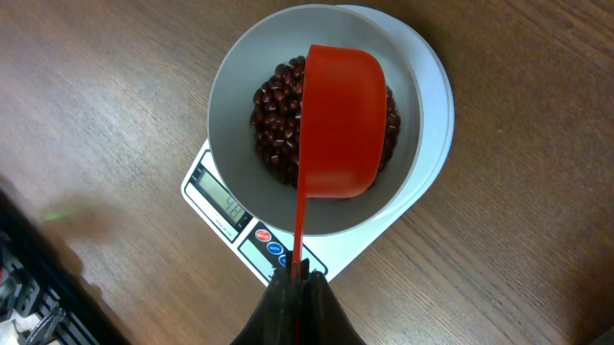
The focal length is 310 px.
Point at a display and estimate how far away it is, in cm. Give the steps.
Location: (209, 185)
Edge pixels: (201, 176), (241, 218)
Apparent size = √((241 - 201)² + (218 - 176)²) = 58 px
True size ≈ 5.1 cm
Depth = focal length × true size / apparent size = 310 × 5.1 / 58 = 27.3 cm
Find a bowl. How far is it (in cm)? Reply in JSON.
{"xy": [305, 25], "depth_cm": 16.7}
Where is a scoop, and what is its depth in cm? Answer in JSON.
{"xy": [331, 130], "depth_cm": 9.1}
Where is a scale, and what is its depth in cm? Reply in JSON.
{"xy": [259, 242], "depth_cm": 26.3}
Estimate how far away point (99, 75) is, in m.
0.325
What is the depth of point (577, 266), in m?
0.202
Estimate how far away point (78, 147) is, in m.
0.352
